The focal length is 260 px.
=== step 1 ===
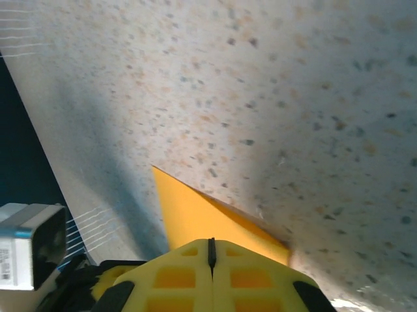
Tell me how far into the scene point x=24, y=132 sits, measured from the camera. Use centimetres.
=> From the lens, point x=24, y=132 is about 60.3 centimetres away.
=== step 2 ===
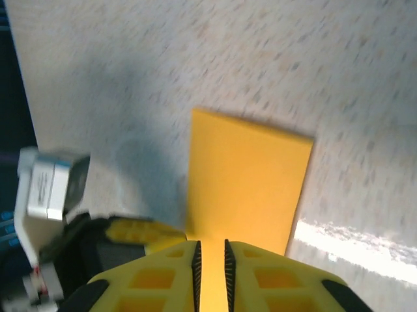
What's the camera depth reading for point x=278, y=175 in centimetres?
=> The estimated depth of point x=278, y=175 from the camera is 15.1 centimetres.
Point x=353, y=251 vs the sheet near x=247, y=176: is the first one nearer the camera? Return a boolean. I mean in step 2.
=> True
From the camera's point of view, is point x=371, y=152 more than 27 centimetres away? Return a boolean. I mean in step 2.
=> False
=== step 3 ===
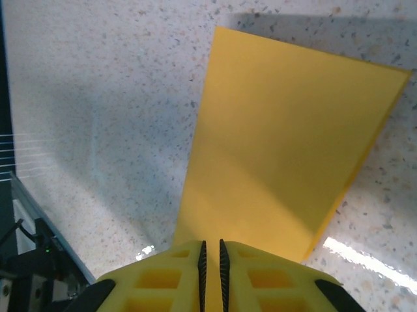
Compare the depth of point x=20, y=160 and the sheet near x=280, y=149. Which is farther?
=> Comparing the sheet near x=280, y=149 and point x=20, y=160, the more distant object is point x=20, y=160.
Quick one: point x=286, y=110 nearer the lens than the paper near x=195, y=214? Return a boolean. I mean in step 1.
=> True
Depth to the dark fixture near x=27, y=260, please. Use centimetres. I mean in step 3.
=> The dark fixture near x=27, y=260 appears at a camera distance of 38.1 centimetres.
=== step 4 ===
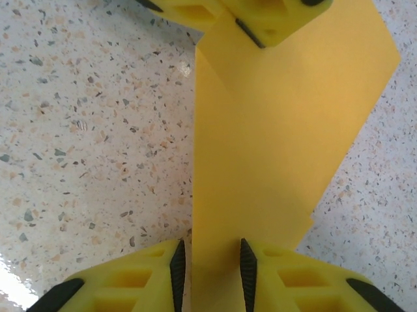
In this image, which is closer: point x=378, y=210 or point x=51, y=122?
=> Depth-wise, of point x=378, y=210 and point x=51, y=122, the nearer is point x=51, y=122.
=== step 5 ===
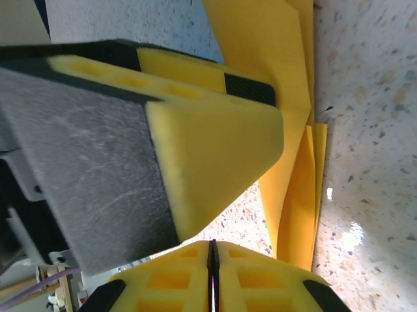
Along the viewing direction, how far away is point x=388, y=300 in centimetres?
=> From the lens, point x=388, y=300 is about 9.0 centimetres away.
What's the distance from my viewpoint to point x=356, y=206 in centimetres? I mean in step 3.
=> The camera sees point x=356, y=206 at a depth of 11.6 centimetres.
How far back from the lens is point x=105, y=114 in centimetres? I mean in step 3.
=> In camera coordinates, point x=105, y=114 has a depth of 26.0 centimetres.
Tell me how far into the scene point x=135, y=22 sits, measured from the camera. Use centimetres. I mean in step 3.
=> Point x=135, y=22 is at a depth of 20.7 centimetres.
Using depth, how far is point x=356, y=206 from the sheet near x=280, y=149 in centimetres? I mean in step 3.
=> Measured point to point, point x=356, y=206 and the sheet near x=280, y=149 are 4.4 centimetres apart.
